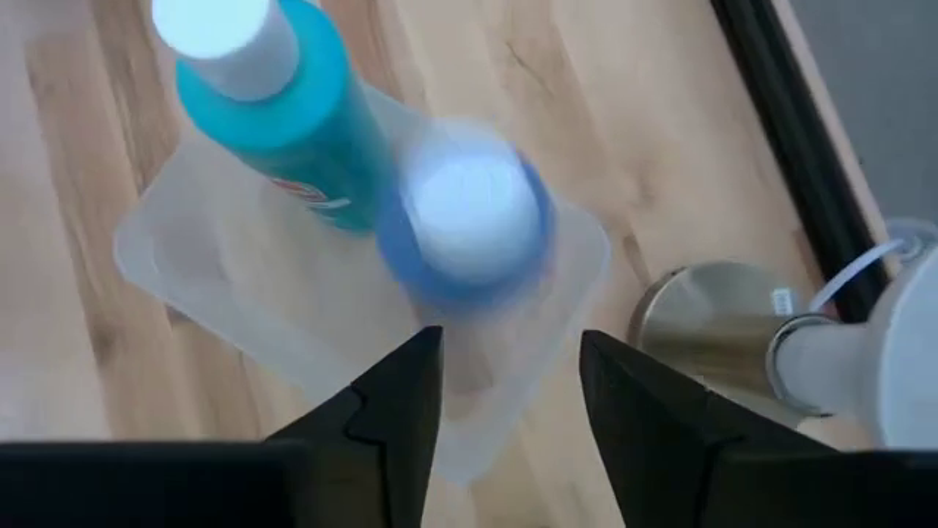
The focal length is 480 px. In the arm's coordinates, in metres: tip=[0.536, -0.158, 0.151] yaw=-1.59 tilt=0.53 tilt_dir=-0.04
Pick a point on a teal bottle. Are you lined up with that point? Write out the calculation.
Teal bottle: pixel (286, 101)
Spot straight below the gripper: (485, 346)
Offset right in the picture ≈ -0.062 m
Offset up in the picture ≈ 0.066 m
Picture right, in the arm's axes = (cos(yaw), sin(yaw)) = (cos(-1.59), sin(-1.59)) = (-0.019, -1.000)
Picture up, in the arm's axes = (-sin(yaw), cos(yaw)) = (1.000, -0.019)
Move = offset right · picture right + offset up · picture up = -0.062 · (-0.019, -1.000) + 0.066 · (1.000, -0.019) = (0.067, 0.061) m
Target = tip + move = (0.536, -0.158) + (0.067, 0.061) = (0.603, -0.097) m
Length of the move = √(0.067² + 0.061²) = 0.091 m
Lined up (within 0.02 m)? 0.091 ≥ 0.02, so no
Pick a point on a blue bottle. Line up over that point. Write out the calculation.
Blue bottle: pixel (468, 220)
Spot straight below the gripper: (485, 346)
Offset right in the picture ≈ -0.012 m
Offset up in the picture ≈ 0.030 m
Picture right, in the arm's axes = (cos(yaw), sin(yaw)) = (cos(-1.59), sin(-1.59)) = (-0.019, -1.000)
Picture up, in the arm's axes = (-sin(yaw), cos(yaw)) = (1.000, -0.019)
Move = offset right · picture right + offset up · picture up = -0.012 · (-0.019, -1.000) + 0.030 · (1.000, -0.019) = (0.030, 0.011) m
Target = tip + move = (0.536, -0.158) + (0.030, 0.011) = (0.566, -0.147) m
Length of the move = √(0.030² + 0.011²) = 0.032 m
Lined up before moving (within 0.02 m)? 0.032 ≥ 0.02, so no
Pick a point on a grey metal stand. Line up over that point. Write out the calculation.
Grey metal stand: pixel (704, 317)
Spot straight below the gripper: (485, 346)
Offset right in the picture ≈ 0.112 m
Offset up in the picture ≈ 0.015 m
Picture right, in the arm's axes = (cos(yaw), sin(yaw)) = (cos(-1.59), sin(-1.59)) = (-0.019, -1.000)
Picture up, in the arm's axes = (-sin(yaw), cos(yaw)) = (1.000, -0.019)
Move = offset right · picture right + offset up · picture up = 0.112 · (-0.019, -1.000) + 0.015 · (1.000, -0.019) = (0.013, -0.112) m
Target = tip + move = (0.536, -0.158) + (0.013, -0.112) = (0.549, -0.270) m
Length of the move = √(0.013² + (-0.112)²) = 0.113 m
Lined up before moving (within 0.02 m)? 0.113 ≥ 0.02, so no
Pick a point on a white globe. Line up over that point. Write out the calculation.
White globe: pixel (907, 352)
Spot straight below the gripper: (485, 346)
Offset right in the picture ≈ 0.085 m
Offset up in the picture ≈ 0.000 m
Picture right, in the arm's axes = (cos(yaw), sin(yaw)) = (cos(-1.59), sin(-1.59)) = (-0.019, -1.000)
Picture up, in the arm's axes = (-sin(yaw), cos(yaw)) = (1.000, -0.019)
Move = offset right · picture right + offset up · picture up = 0.085 · (-0.019, -1.000) + 0.000 · (1.000, -0.019) = (-0.002, -0.085) m
Target = tip + move = (0.536, -0.158) + (-0.002, -0.085) = (0.534, -0.243) m
Length of the move = √((-0.002)² + (-0.085)²) = 0.085 m
Lined up before moving (within 0.02 m)? 0.085 ≥ 0.02, so no
